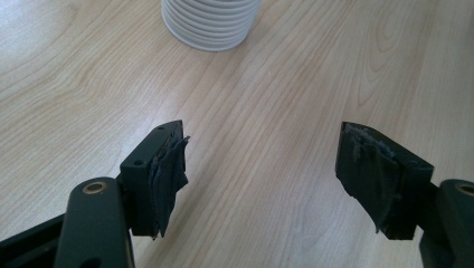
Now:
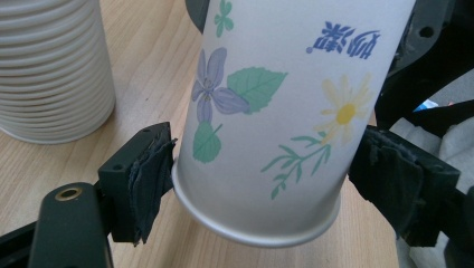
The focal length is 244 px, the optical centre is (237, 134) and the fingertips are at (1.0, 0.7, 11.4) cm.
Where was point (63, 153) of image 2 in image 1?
[206, 58]
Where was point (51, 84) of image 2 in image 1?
out of view
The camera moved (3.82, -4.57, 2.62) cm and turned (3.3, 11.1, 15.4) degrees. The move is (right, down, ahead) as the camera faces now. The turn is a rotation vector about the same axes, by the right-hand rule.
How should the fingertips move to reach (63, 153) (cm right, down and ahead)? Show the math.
Match in image 1: (206, 58)
Lens distortion: small
Without the rotation = (206, 58) rotated by (-3.3, -11.1, -15.4) degrees = (139, 87)
Disparity in x = 139 - 63 = 76 px
Pixels from centre = 139 - 237 = -98 px
Depth = (focal length * move right - pixels from centre * move ahead) / disparity = (244 * 3.82 - (-98) * 2.62) / 76 = (932.08 - (-256.76)) / 76 = 1188.84 / 76 = 15.6 cm
Right of the camera = (x - centre x) * depth / focal length = (63 - 237) * 15.6 / 244 = -11.1 cm
Down from the camera = (y - centre y) * depth / focal length = (153 - 134) * 15.6 / 244 = 1.2 cm
Offset = (right, down, depth) - fingertips = (-11.1, 1.2, 15.6) - (1.0, 0.7, 11.4) = (-12.1, 0.5, 4.2) cm
Would the fingertips close on that exact spot? no
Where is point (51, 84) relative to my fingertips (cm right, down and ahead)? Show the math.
Match in image 1: out of view, so can't triangulate
Depth by eye ~ 11.3 cm
Right of the camera = (x - centre x) * depth / focal length = (51 - 237) * 11.3 / 244 = -8.6 cm
Down from the camera = (y - centre y) * depth / focal length = (84 - 134) * 11.3 / 244 = -2.3 cm
Offset = (right, down, depth) - fingertips = (-8.6, -2.3, 11.3) - (1.0, 0.7, 11.4) = (-9.6, -3.0, -0.1) cm
Would the fingertips close on that exact spot? no
